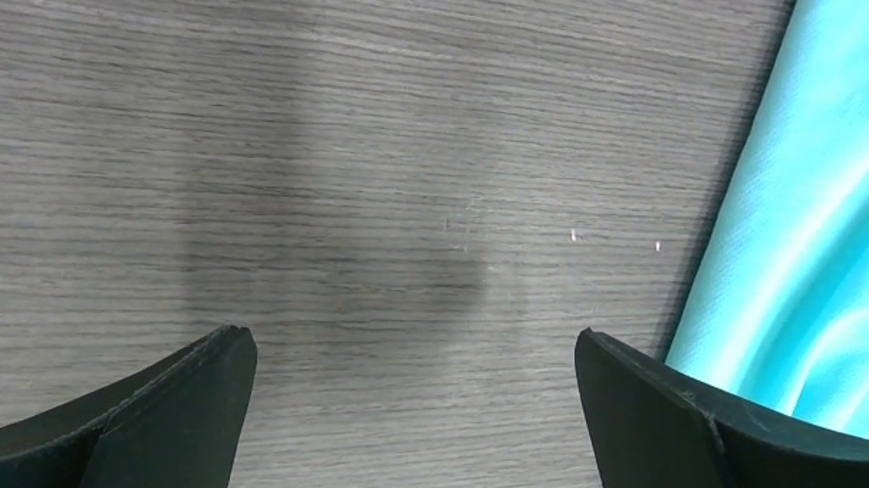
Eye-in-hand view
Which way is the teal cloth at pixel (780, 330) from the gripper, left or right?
right
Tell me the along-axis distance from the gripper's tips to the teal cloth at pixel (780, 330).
around 3.6 cm
